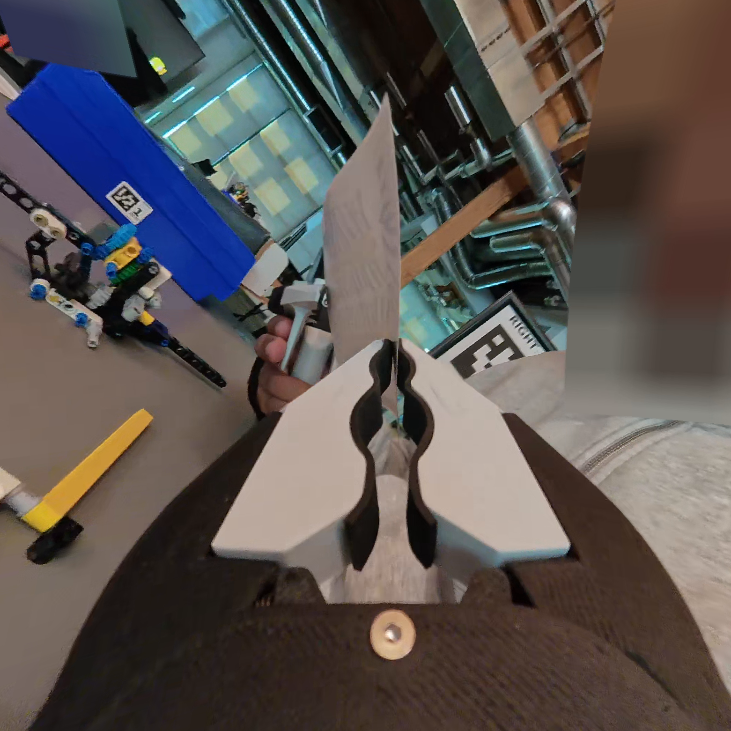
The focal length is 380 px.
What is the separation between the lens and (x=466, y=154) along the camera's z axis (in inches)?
156.03

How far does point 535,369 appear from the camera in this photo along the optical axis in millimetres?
382

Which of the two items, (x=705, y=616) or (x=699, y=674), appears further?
(x=705, y=616)

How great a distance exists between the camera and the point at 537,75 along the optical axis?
291.0cm

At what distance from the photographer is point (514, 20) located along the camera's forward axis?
279.7 cm

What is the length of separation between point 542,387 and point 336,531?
0.33m

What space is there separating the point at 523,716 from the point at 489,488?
36 mm

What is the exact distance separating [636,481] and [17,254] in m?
0.41

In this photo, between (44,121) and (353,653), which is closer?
(353,653)

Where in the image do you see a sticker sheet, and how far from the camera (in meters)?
(363,244), 0.138 meters

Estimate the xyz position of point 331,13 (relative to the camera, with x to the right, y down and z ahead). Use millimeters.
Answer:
(-300, -3671, 4162)

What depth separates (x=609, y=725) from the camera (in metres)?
0.04

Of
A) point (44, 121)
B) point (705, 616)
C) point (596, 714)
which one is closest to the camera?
point (596, 714)

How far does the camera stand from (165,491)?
0.20m

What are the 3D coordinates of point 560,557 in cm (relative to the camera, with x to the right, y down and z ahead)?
(3.4, 3.3, 5.9)

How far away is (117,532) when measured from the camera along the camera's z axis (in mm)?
159

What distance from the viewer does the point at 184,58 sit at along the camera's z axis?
5.09 metres

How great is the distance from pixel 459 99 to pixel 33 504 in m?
3.38

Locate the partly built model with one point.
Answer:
[100,278]

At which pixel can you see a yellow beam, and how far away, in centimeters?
(90, 468), 16.2 centimeters

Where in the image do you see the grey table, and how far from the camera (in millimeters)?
(8, 385), 171 millimeters
